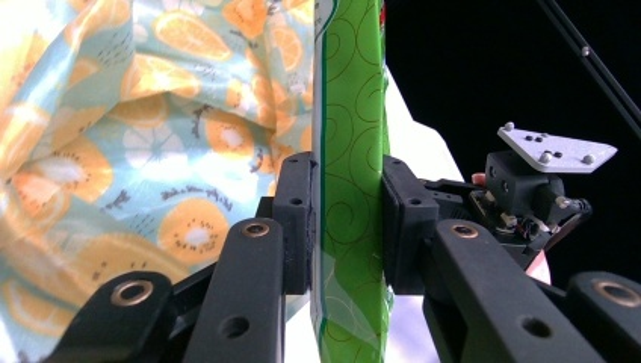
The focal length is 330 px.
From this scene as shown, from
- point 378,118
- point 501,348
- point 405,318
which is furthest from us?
point 405,318

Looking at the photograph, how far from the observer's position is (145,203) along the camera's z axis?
0.19m

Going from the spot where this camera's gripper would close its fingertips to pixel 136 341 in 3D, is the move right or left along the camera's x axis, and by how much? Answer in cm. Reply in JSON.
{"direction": "left", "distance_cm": 3.8}

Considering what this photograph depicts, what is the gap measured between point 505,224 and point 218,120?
22.6cm

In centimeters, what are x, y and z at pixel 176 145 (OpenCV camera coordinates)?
(-9.8, -2.4, 22.2)

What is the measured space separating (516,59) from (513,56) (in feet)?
0.05

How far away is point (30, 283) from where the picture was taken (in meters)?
0.13

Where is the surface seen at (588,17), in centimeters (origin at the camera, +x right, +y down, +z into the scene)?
(83.4, -51.1, 101.4)

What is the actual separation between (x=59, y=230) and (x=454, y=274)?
0.16m

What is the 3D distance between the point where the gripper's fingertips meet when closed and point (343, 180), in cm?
1.9

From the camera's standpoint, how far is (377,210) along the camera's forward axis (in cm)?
9.5

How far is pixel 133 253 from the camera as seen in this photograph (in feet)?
0.54

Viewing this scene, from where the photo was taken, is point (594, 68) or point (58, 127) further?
point (594, 68)

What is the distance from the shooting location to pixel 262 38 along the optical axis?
265mm

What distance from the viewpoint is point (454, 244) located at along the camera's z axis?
2.80 inches

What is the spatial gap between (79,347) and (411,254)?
71 millimetres

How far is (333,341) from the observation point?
0.10m

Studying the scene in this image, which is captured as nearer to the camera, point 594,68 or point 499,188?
point 499,188

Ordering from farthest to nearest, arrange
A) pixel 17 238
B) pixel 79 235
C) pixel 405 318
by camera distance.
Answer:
pixel 405 318 > pixel 79 235 > pixel 17 238

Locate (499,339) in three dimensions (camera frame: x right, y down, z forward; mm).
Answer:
(27, 23, 48)

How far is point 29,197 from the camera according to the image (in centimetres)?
14.2

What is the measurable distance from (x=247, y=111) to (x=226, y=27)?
73 millimetres

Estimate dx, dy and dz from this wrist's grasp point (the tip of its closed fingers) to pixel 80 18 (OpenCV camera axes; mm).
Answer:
(-96, -66, 4)

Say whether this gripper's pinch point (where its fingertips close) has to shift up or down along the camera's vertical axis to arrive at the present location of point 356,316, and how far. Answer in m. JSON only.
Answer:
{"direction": "down", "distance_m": 0.032}

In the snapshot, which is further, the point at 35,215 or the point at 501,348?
the point at 35,215

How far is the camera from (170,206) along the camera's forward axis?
0.20 meters
